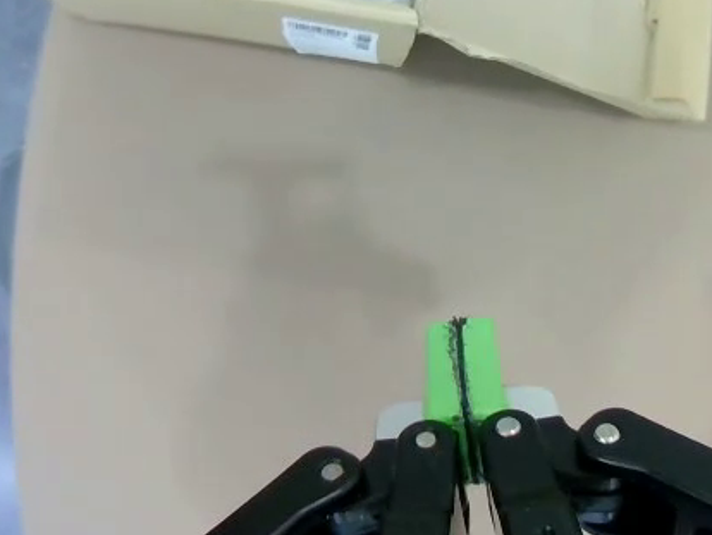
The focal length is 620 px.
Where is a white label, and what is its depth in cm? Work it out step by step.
Position in the image: (334, 38)
Edges: (283, 33), (377, 49)
Span in the image = √((377 - 283)² + (49 - 33)²) = 95 px
Physical span ≈ 5.3 cm
Depth = focal length · physical span / span in the image = 620 · 5.3 / 95 = 34.6 cm
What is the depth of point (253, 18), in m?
0.31
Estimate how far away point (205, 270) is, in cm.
38.2
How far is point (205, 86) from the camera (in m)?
0.38
